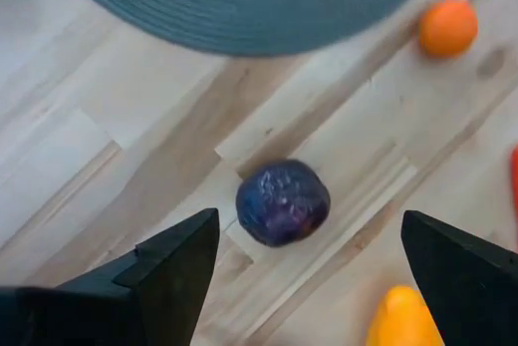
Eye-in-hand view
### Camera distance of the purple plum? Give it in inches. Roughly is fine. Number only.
8

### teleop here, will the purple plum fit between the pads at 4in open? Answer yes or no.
Yes.

